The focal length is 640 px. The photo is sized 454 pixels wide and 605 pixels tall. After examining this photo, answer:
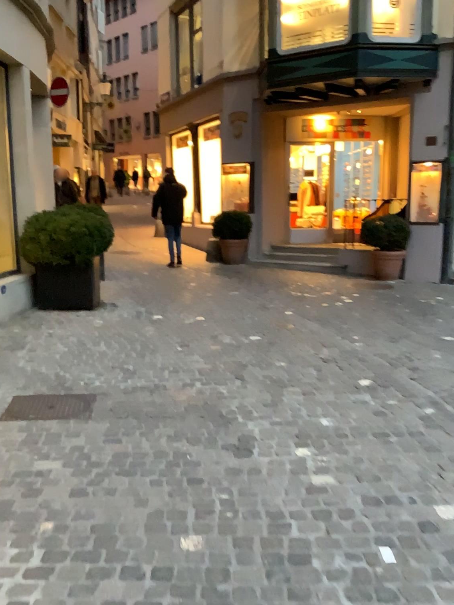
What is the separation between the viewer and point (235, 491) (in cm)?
283

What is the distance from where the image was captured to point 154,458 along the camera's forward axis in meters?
3.16

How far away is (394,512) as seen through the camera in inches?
104

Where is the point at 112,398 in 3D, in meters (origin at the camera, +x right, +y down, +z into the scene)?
(-0.73, 0.62, 4.10)

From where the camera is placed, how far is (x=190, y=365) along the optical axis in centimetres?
490

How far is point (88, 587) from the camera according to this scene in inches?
82.8

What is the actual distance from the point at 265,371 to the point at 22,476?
222 cm

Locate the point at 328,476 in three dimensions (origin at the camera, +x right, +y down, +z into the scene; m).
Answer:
(0.48, 0.82, 2.99)

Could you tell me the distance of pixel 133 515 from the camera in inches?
102

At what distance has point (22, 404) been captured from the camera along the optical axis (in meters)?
3.95

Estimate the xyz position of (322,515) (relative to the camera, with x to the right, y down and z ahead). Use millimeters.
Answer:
(395, 884, 2626)

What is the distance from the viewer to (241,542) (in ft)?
7.91

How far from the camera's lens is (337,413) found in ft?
12.7
